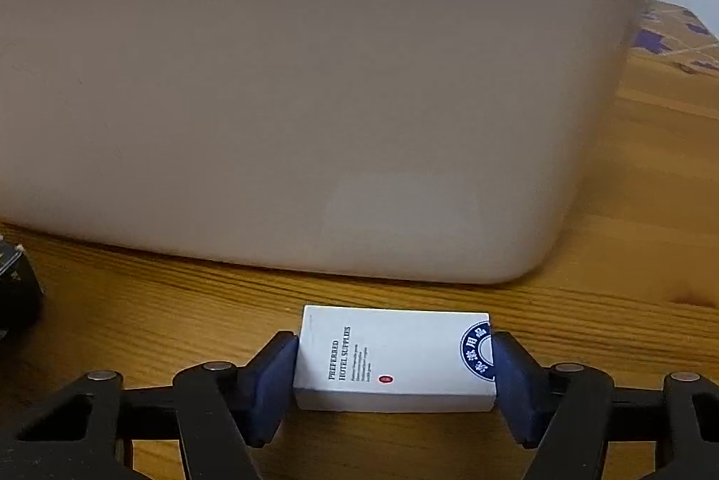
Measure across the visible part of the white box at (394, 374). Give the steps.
Physical size ≈ 3.0 cm
Edge pixels: (393, 413), (398, 309)
Apparent size = √((398 − 393)² + (413 − 309)²) = 104 px
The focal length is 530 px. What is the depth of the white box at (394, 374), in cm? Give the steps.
Depth = focal length × physical size ÷ apparent size = 530 × 3.0 ÷ 104 = 15.3 cm
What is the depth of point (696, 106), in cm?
32.8
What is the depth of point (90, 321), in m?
0.171
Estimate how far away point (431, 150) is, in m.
0.140
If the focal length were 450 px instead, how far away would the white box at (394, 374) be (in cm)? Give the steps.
Depth = focal length × physical size ÷ apparent size = 450 × 3.0 ÷ 104 = 13.0 cm
